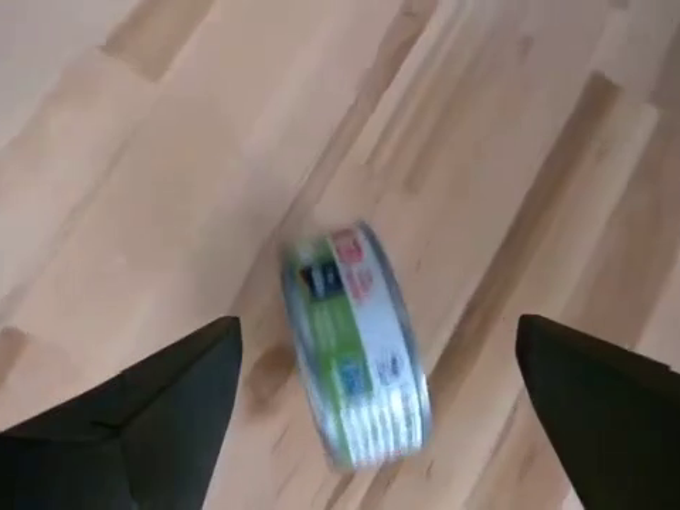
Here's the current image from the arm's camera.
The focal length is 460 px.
the camera and the tin at [354, 347] more than 6.9 centimetres apart? True or false?
true

Distance from the tin at [354, 347] to the spot at [286, 58]? Give it in cm. Roughly is fine. Say it as you would aloud.
fifteen centimetres

10 centimetres — is the spot at [286, 58] closer than that to the camera? True or false?
false

Could you check which is nearer to the camera, the spot at [633, 91] or the spot at [335, 310]?
the spot at [335, 310]

What's the z-distance of the spot at [101, 357] from the camera? Give it in cm. Roughly is fine. Say it as you would aloud.
twenty centimetres

Can you tell how far the spot at [410, 43] is from the camera? Give it in cm. Roughly is fine. Say it as you would aloud.
twenty-three centimetres

Could you estimate how far the spot at [509, 146] is from the camera? Give it in cm. Roughly is fine. Say it as you would aloud.
twenty-three centimetres

Using depth, how far is the spot at [101, 357] from the spot at [509, 146]? Give it in cm. Roughly is fine. Say it as you would aloud.
twenty-two centimetres

